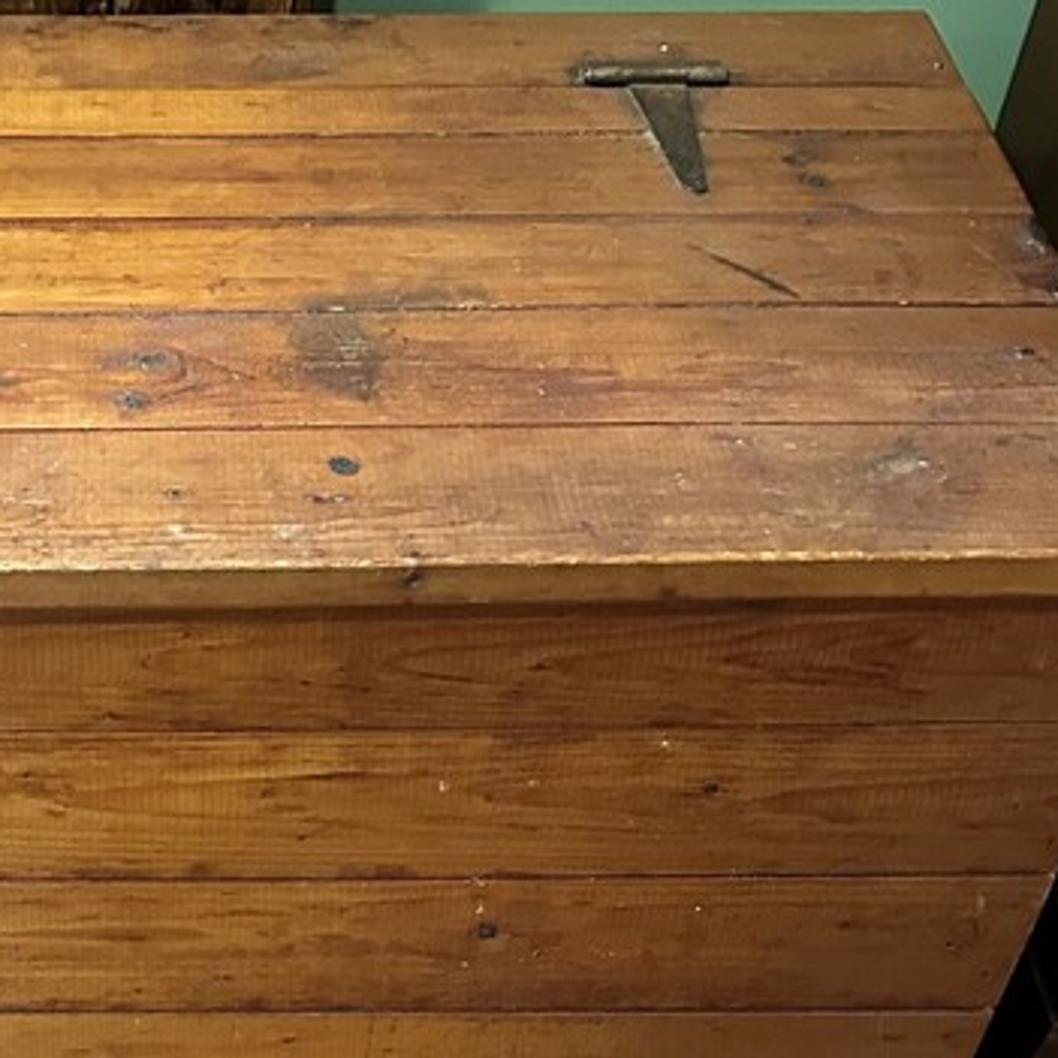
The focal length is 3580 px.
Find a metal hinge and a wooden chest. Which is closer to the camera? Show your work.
Metal hinge: pixel (664, 103), depth ≈ 173.3 cm
Wooden chest: pixel (79, 652), depth ≈ 154.9 cm
Comparison: 154.9 < 173.3
Closer: wooden chest
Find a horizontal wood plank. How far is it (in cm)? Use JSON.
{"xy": [58, 525], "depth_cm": 151.7}
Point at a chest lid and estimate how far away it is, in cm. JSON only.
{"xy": [58, 324], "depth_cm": 161.2}
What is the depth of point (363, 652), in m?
1.555
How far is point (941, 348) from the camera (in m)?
1.604
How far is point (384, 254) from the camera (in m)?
1.649
